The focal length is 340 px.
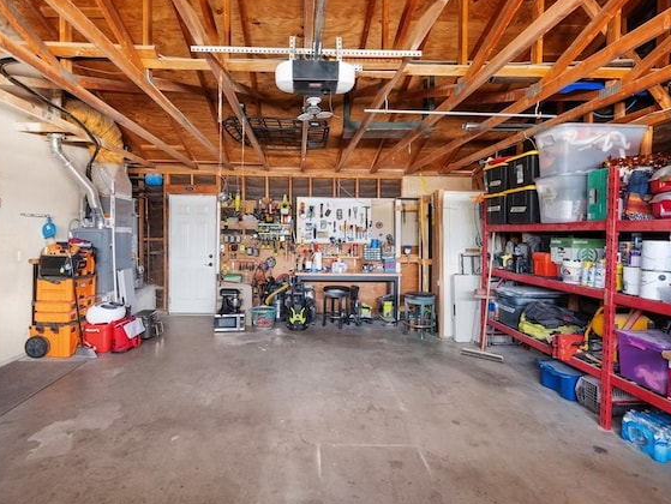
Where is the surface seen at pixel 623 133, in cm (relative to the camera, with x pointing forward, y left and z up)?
(316, -256, 107)

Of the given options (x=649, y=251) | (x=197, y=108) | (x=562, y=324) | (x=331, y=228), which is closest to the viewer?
(x=649, y=251)

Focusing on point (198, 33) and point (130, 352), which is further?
point (130, 352)

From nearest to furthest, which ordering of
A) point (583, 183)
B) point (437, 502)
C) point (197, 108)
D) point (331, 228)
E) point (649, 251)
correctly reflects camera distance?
point (437, 502), point (649, 251), point (583, 183), point (197, 108), point (331, 228)

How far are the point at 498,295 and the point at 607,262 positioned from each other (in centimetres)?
167

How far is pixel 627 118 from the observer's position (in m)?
3.69

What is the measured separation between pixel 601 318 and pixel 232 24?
15.1ft

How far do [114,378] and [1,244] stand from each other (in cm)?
200

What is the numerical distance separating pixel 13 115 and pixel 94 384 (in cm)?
315

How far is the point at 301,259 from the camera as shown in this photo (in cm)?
634

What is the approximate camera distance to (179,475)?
2137 mm

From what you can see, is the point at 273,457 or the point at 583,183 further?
the point at 583,183

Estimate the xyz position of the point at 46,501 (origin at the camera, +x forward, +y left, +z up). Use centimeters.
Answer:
(189, 165, -141)

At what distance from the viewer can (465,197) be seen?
207 inches

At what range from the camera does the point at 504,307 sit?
4.23 metres

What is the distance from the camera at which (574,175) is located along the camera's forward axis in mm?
3116

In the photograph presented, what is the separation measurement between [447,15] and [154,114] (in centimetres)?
425

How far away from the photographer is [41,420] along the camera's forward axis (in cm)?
266

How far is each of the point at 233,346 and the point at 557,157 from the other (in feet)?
14.0

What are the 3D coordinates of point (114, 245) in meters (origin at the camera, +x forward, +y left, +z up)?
(4.67, 3.16, 0.10)

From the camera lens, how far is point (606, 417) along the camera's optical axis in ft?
9.43

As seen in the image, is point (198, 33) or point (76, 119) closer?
point (198, 33)

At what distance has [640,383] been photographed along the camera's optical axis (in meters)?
2.68
